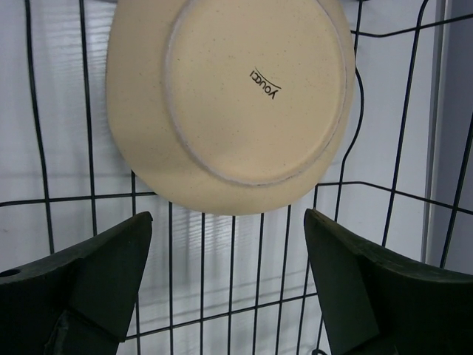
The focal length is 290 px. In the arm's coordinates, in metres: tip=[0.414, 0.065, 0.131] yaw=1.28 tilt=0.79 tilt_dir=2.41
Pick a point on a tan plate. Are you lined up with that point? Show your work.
Tan plate: at (228, 197)
Where the gripper would land, going straight down: (199, 195)
Offset right in the image ≈ 0.020 m
Offset up in the image ≈ -0.002 m
Image right, in the arm's axes = (cos(yaw), sin(yaw)) = (cos(1.28), sin(1.28)) = (0.287, 0.958)
Image up, in the arm's axes = (-sin(yaw), cos(yaw)) = (-0.958, 0.287)
Move = offset right × image right + offset up × image up = 0.020 × (0.287, 0.958) + (-0.002) × (-0.958, 0.287) = (0.008, 0.019) m
Goal = tip + move = (0.414, 0.065) + (0.008, 0.019) = (0.422, 0.084) m
Length of the move = √(0.008² + 0.019²) = 0.021 m
Lined up (within 0.02 m)? 0.021 ≥ 0.02, so no
